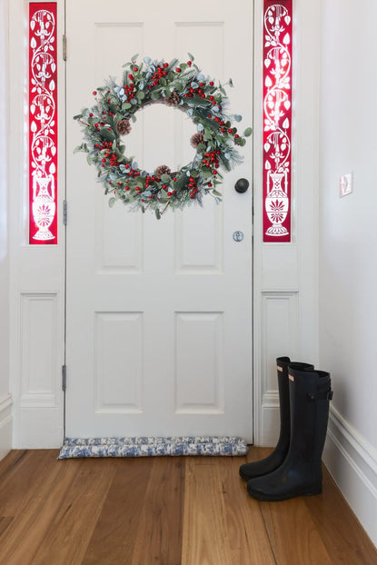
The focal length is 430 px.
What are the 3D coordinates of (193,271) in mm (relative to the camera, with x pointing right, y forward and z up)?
(20, 1903, 50)

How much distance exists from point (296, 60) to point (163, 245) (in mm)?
997

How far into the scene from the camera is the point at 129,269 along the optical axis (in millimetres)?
1909

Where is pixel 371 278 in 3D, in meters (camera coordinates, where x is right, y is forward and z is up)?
(0.56, 1.30, 0.01)

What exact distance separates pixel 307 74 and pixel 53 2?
3.82 feet

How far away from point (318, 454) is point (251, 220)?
98cm

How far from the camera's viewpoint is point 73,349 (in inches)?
74.9

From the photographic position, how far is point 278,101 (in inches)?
74.4

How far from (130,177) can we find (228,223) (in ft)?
1.57

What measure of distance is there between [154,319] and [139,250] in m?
0.31

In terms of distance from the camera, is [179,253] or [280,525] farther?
[179,253]

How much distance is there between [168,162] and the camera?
188 cm

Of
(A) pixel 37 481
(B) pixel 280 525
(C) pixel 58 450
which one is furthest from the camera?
(C) pixel 58 450

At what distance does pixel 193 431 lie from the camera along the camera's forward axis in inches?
74.5

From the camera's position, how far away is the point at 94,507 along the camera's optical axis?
1400mm

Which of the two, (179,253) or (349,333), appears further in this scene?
(179,253)

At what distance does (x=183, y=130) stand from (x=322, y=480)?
1.53 meters

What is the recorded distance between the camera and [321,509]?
139 centimetres

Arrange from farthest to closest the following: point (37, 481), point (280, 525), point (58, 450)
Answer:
point (58, 450), point (37, 481), point (280, 525)

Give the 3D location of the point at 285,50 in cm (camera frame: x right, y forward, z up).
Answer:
(43, 188, 102)

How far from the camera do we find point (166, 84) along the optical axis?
1862 mm

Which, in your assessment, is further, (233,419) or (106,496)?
(233,419)

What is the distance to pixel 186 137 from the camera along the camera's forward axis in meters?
1.88
